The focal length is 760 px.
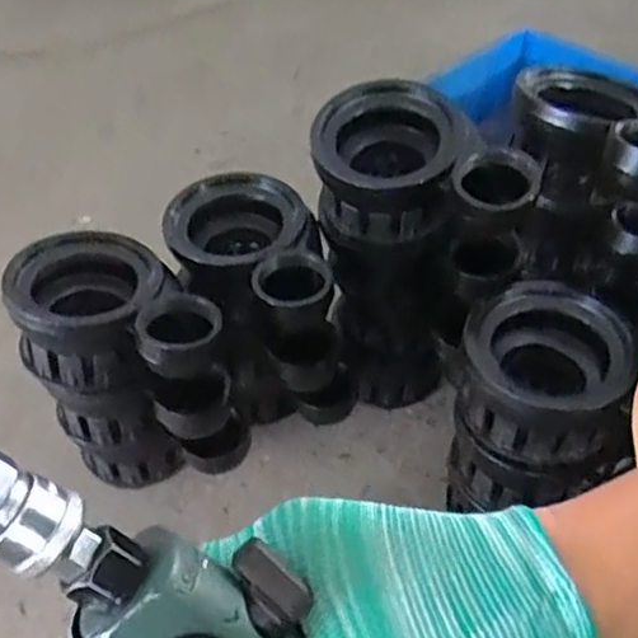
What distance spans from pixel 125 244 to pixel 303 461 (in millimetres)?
314

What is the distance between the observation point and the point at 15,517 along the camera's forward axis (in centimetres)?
18.9

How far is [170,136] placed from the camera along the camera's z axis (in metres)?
1.270

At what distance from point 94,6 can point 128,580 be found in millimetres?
1824

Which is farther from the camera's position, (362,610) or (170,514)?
(170,514)

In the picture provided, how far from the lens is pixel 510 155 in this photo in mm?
670

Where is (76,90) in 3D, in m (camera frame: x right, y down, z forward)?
(-0.611, -0.576, 1.920)

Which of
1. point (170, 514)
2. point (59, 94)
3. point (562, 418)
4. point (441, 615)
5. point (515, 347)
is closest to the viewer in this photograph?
point (441, 615)

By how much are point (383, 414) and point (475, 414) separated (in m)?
0.253

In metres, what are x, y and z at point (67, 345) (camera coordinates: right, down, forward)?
(-0.225, 0.023, 0.679)

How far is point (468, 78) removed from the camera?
1.209m

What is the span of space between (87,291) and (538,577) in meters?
0.635

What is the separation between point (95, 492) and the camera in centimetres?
83.9

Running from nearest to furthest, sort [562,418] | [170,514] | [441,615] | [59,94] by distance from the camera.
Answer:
[441,615], [562,418], [170,514], [59,94]

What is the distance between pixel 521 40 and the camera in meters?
1.137

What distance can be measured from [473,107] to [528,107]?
0.529 meters

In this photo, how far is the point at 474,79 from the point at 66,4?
1.078 m

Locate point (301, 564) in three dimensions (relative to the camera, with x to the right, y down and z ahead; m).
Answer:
(-0.005, 0.076, 0.233)

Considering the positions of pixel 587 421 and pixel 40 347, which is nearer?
pixel 587 421

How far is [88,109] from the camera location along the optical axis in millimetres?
1948

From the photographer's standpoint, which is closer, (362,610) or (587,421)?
(362,610)

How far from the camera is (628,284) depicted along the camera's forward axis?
72.1 centimetres

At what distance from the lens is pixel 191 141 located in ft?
4.165
